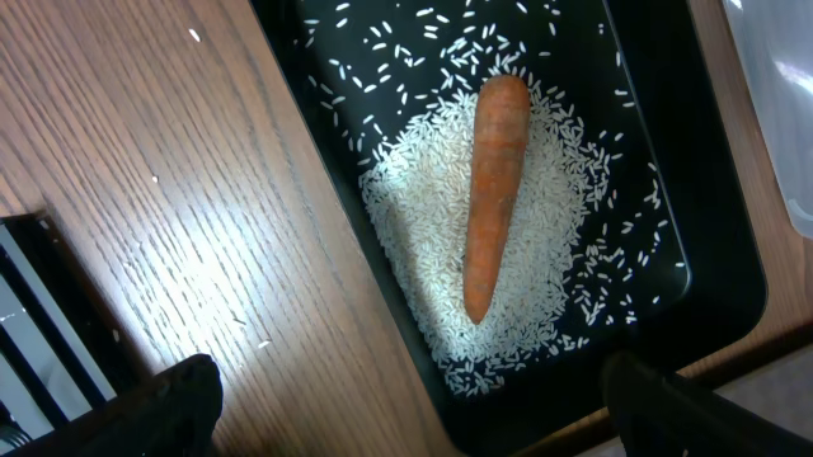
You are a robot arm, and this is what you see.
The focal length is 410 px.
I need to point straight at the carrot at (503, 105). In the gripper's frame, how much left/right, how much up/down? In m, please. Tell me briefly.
Go 0.05 m right and 0.04 m up.

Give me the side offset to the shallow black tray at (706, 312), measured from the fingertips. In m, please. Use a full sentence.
The side-to-side move that centers the gripper on the shallow black tray at (706, 312) is 0.18 m right.

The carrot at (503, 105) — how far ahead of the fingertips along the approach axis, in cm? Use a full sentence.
Along the tool axis, the carrot at (503, 105) sits beyond the tool tip by 14 cm.

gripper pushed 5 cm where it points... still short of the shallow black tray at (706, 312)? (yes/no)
yes

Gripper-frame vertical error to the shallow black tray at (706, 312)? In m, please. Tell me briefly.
Move the gripper 0.08 m down.

